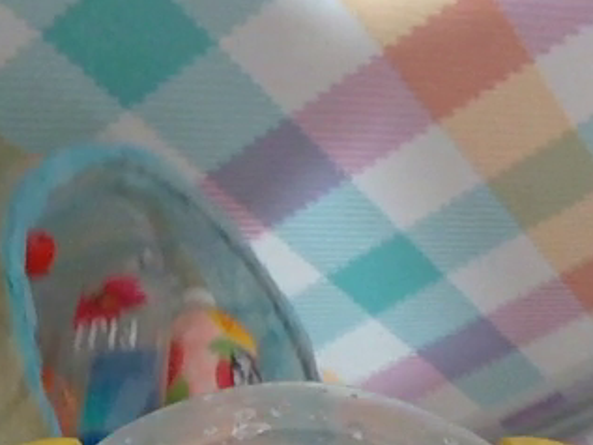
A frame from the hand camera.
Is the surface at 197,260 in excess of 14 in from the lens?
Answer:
yep
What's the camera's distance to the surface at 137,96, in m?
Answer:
0.546 m from the camera.
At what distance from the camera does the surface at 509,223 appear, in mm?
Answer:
It's about 702 mm away.
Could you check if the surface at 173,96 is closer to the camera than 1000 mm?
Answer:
yep
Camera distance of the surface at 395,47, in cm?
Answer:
Looks like 55.0 cm.
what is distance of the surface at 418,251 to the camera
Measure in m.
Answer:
Looks like 0.711 m.
